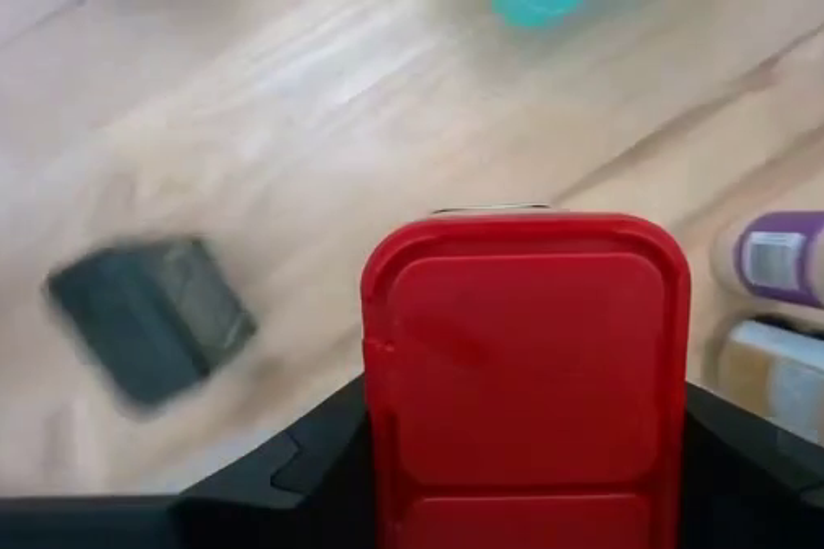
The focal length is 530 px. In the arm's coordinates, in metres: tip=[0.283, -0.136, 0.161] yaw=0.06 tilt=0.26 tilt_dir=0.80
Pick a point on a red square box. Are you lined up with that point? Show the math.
Red square box: pixel (526, 406)
Spot straight below the gripper: (505, 390)
Error right in the image: about -0.005 m, ignoring height (the point only appears right of the landing spot because of the viewpoint)
Error up in the image: about 0.009 m, ignoring height (the point only appears below the landing spot because of the viewpoint)
Image right, in the arm's axes = (cos(yaw), sin(yaw)) = (cos(0.06), sin(0.06)) = (0.998, 0.060)
Image up, in the arm's axes = (-sin(yaw), cos(yaw)) = (-0.060, 0.998)
Move = error right * image right + error up * image up = -0.005 * (0.998, 0.060) + 0.009 * (-0.060, 0.998) = (-0.006, 0.009) m
New position = tip + move = (0.283, -0.136) + (-0.006, 0.009) = (0.277, -0.127) m
Distance to move = sqrt((-0.006)^2 + 0.009^2) = 0.011 m
Lined up (within 0.02 m)? 0.011 < 0.02, so yes
